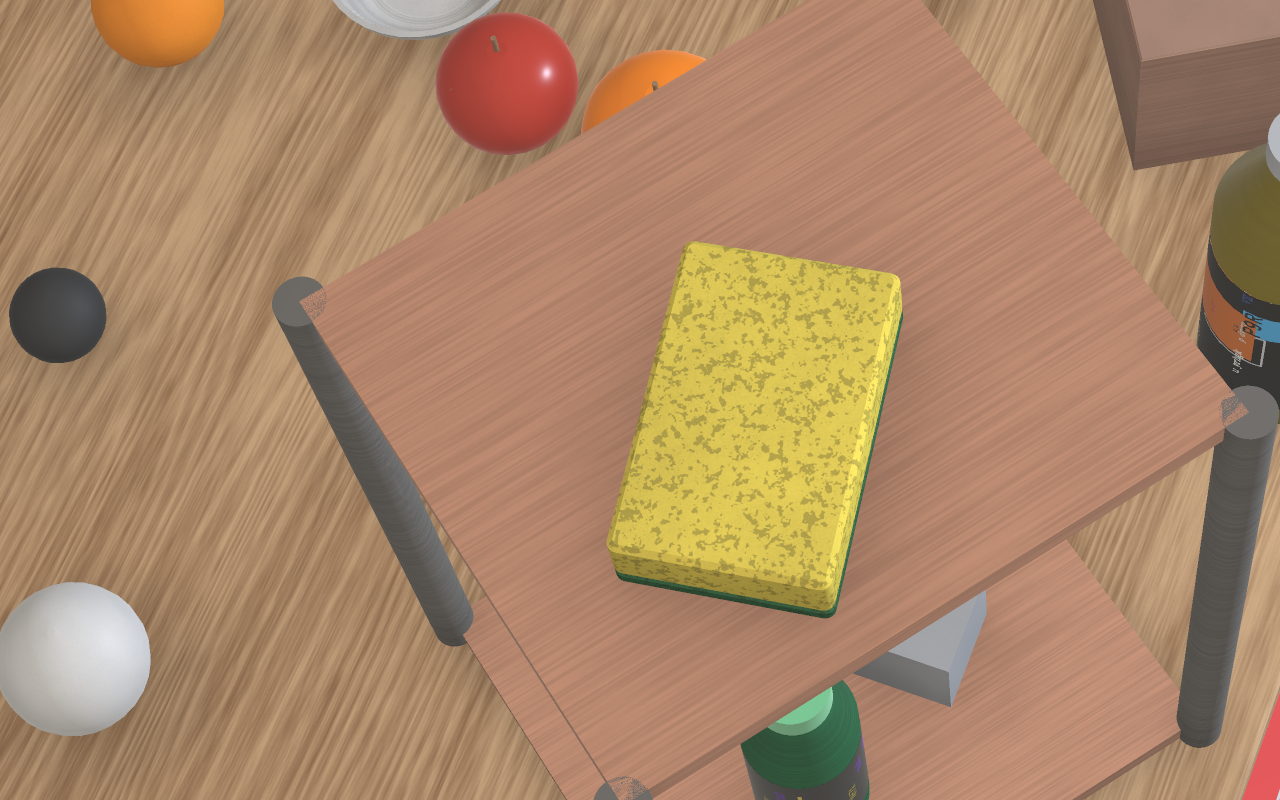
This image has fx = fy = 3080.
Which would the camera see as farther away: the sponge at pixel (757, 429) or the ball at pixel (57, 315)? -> My answer is the ball.
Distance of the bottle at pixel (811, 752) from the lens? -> Its depth is about 1.15 metres.
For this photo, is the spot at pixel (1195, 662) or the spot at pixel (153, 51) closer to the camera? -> The spot at pixel (1195, 662), I think.
